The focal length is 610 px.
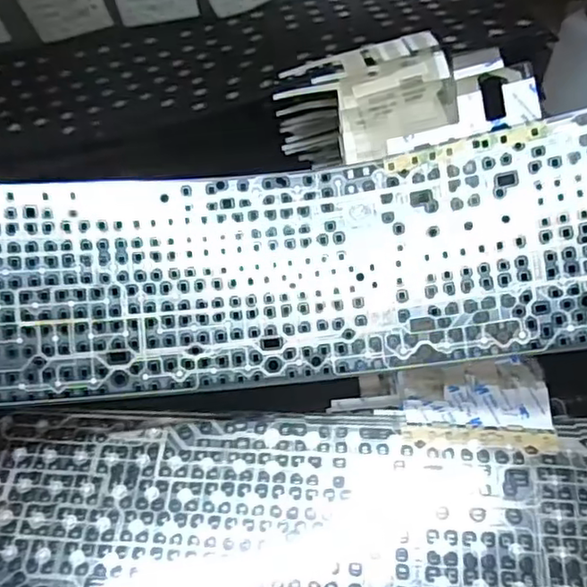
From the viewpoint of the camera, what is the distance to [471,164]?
1.110ft

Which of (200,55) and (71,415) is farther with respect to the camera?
(200,55)

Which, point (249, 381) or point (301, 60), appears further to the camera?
point (301, 60)

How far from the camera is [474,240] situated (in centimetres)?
32.8

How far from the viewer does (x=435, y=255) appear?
1.089 ft

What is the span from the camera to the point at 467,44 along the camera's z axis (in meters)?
0.39

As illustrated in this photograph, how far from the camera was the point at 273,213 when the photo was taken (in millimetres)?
360

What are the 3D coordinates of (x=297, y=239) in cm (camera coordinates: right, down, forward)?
(0.2, -2.9, 35.3)

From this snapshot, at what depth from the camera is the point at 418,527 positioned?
0.31m

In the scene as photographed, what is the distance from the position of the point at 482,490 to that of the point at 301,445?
0.10m

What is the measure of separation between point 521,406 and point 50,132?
0.36 meters

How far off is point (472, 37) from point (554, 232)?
154mm

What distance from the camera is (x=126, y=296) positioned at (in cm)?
34.9

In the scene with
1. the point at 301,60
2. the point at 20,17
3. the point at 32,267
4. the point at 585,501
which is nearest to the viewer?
the point at 585,501

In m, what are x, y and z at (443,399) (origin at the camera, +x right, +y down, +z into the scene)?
(0.089, 0.063, 0.352)

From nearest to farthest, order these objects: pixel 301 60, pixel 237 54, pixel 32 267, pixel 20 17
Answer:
pixel 32 267 < pixel 301 60 < pixel 237 54 < pixel 20 17

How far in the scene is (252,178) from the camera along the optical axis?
0.37 m

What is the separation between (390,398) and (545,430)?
3.52 inches

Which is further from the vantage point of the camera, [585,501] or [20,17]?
[20,17]

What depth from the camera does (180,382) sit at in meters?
0.34

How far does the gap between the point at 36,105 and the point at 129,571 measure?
34.7 centimetres

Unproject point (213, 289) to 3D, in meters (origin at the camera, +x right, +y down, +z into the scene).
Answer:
(-0.045, -0.001, 0.350)

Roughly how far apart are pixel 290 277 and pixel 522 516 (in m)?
0.18
